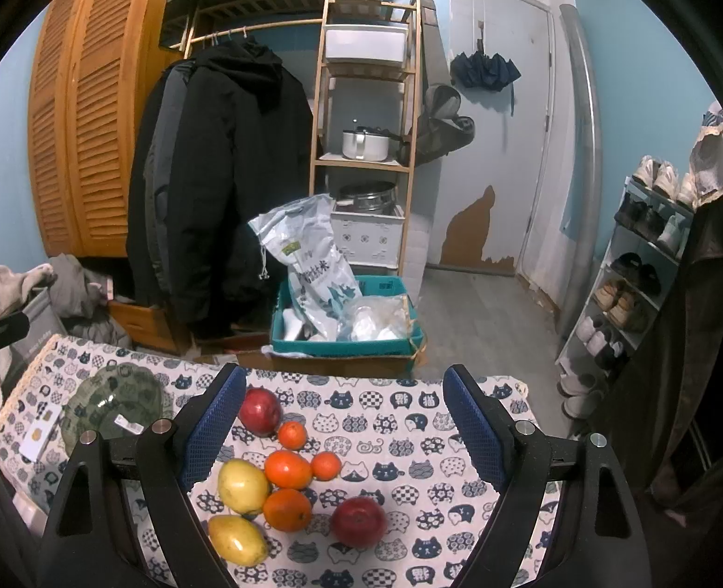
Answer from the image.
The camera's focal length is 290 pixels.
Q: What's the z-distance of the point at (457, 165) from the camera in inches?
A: Its depth is about 57.5 inches.
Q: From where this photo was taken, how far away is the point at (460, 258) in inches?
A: Its depth is about 69.9 inches.
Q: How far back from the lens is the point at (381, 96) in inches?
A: 35.1 inches or so.
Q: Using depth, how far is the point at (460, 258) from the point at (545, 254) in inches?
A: My estimate is 22.8 inches.
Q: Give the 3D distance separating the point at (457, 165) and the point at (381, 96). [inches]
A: Close to 29.0 inches.
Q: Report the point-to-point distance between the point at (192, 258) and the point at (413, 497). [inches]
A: Around 26.8 inches.
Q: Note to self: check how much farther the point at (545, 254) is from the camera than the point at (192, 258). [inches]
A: By about 36.7 inches.
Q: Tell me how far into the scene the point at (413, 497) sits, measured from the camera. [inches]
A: Roughly 13.3 inches.
